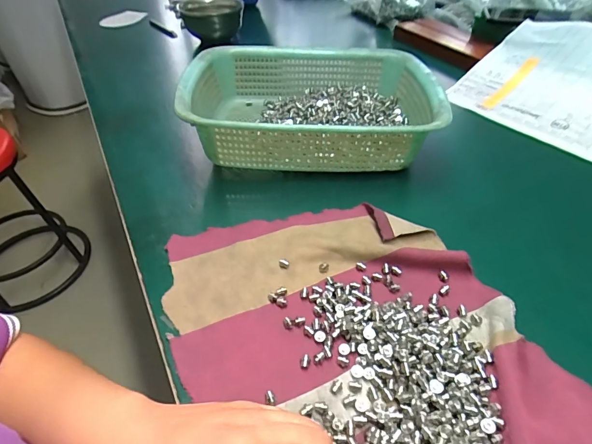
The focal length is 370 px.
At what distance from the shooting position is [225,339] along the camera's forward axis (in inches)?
11.24

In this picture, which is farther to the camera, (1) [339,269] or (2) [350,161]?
(2) [350,161]

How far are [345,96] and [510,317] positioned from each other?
32.6 cm

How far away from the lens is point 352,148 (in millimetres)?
390

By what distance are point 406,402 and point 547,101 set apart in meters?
0.44

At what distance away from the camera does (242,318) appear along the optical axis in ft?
0.99

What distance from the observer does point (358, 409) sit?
24.9cm

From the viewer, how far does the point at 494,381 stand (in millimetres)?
256

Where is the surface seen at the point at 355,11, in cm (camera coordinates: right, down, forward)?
(12.2, -43.3, 76.8)

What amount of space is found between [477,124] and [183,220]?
378 mm

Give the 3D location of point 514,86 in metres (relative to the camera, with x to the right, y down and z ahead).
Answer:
(0.299, -0.185, 0.512)

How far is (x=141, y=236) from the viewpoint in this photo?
1.260ft

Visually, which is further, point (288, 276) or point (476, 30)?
point (476, 30)

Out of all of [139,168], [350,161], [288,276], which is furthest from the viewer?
[139,168]

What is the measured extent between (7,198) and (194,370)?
1534 mm

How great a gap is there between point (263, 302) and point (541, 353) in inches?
8.32

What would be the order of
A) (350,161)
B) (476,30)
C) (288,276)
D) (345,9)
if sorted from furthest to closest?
(345,9) > (476,30) > (350,161) > (288,276)

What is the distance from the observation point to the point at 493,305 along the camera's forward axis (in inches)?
11.73

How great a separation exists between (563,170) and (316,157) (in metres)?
0.30

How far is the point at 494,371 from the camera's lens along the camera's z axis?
0.861 ft

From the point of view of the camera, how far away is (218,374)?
0.27m

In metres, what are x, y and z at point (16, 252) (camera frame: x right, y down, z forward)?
(-1.063, 0.117, 1.422)

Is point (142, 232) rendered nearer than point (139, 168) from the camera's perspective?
Yes
